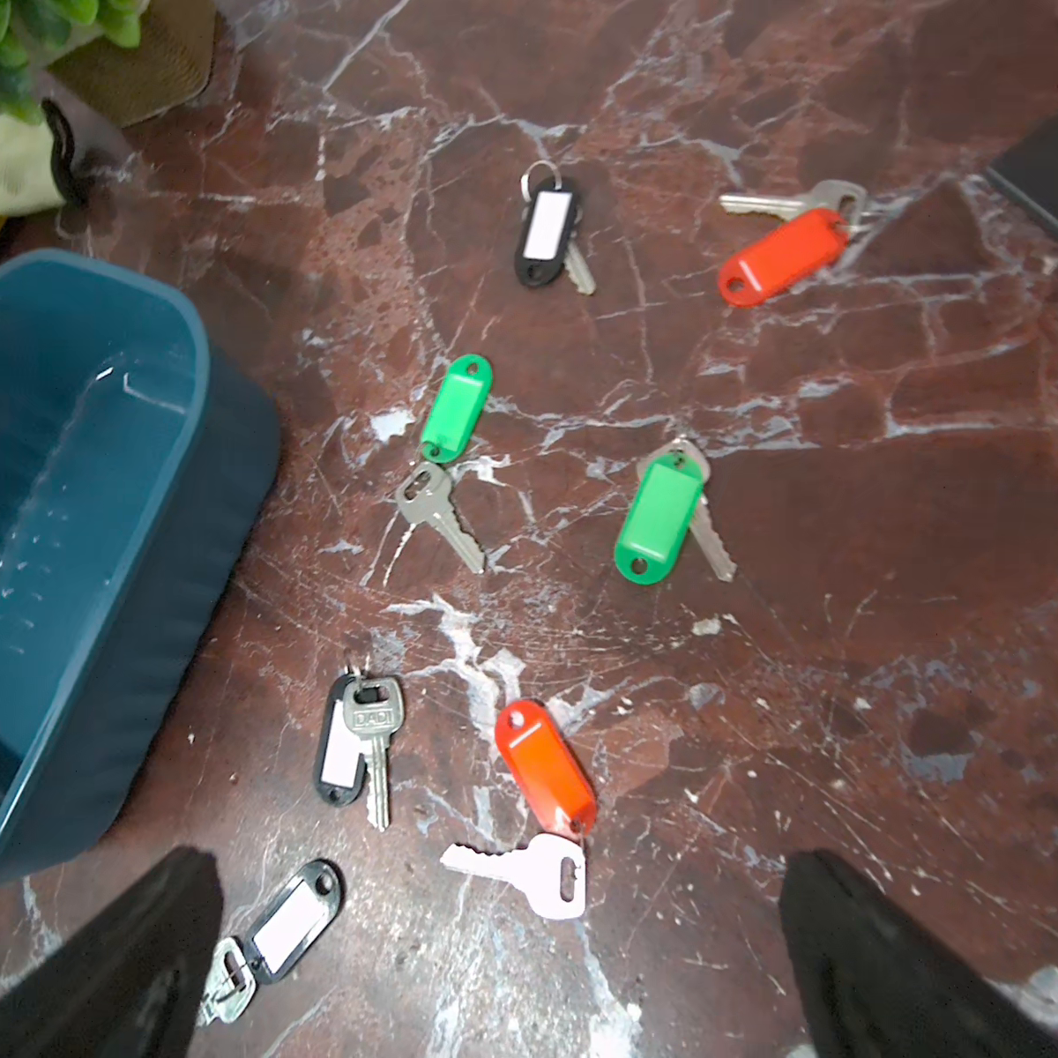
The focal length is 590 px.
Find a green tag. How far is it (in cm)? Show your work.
Location: (456, 413)
Edge pixels: (434, 462), (479, 355)
Span in pixels = √((479 - 434)² + (462 - 355)²) = 116 px
Physical span ≈ 4.9 cm
Depth = focal length · physical span / span in pixels = 590 · 4.9 / 116 = 24.9 cm
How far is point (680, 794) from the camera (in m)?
0.20
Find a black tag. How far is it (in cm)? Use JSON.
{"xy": [555, 207], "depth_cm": 26.4}
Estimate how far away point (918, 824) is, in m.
0.18
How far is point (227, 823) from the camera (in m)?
0.25
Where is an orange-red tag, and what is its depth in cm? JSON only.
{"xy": [549, 777], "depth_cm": 21.4}
